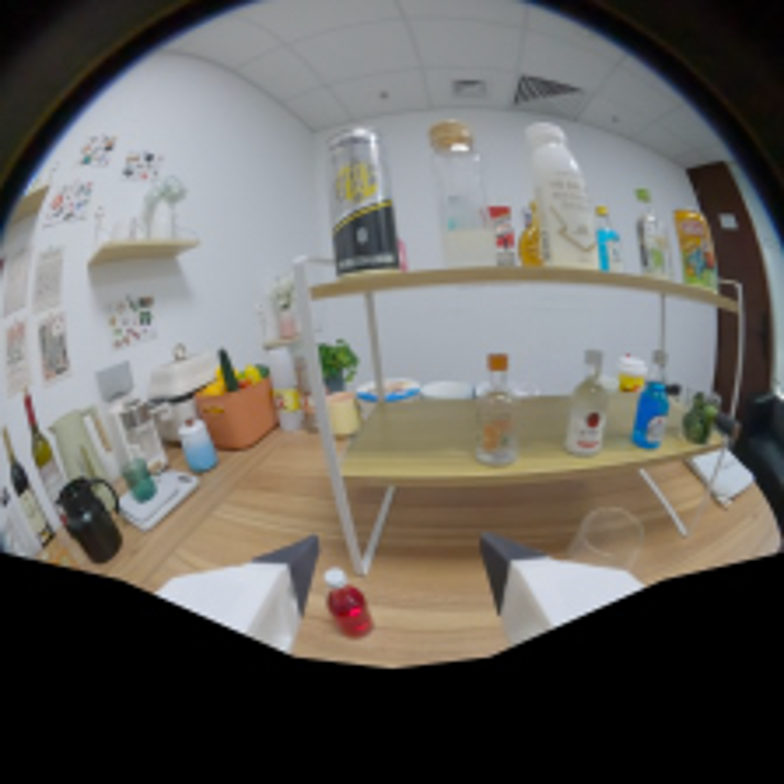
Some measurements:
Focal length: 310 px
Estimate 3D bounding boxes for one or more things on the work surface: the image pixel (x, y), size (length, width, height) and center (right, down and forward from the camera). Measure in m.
- red liquid bottle: [344, 603], [0.038, 0.025, 0.100], [-0.041, 0.207, 0.231] m

